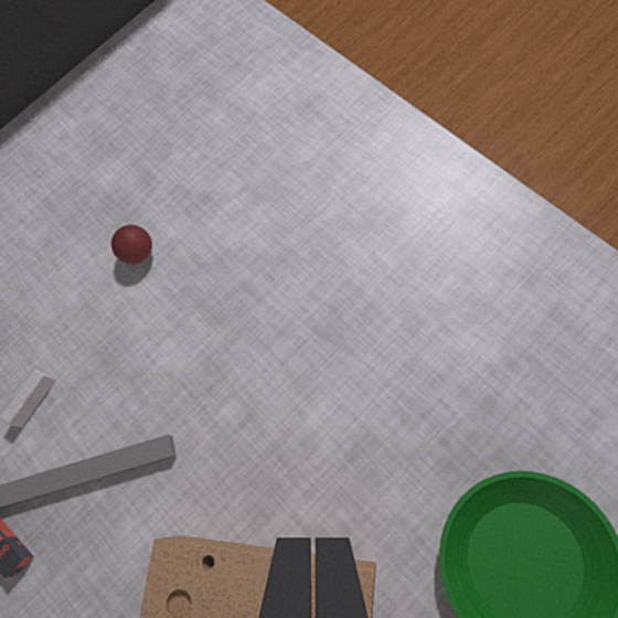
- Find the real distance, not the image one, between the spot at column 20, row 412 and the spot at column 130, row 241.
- 19.0 cm
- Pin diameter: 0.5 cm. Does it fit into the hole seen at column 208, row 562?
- yes
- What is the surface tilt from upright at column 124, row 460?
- 90°
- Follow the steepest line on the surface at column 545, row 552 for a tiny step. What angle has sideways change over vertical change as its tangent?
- 90°
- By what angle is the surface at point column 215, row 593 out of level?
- 0°
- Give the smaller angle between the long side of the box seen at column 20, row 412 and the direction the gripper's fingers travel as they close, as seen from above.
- 59°
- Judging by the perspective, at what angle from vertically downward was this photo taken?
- 20°
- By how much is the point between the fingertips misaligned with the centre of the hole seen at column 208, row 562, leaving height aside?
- 12.3 cm
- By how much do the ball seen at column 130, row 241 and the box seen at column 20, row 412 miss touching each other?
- 13.0 cm
